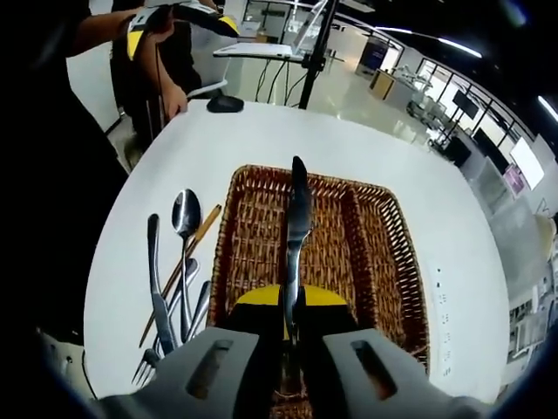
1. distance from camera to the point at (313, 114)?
0.49 m
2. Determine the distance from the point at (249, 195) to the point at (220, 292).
0.15 m
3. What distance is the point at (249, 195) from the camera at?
0.27 m
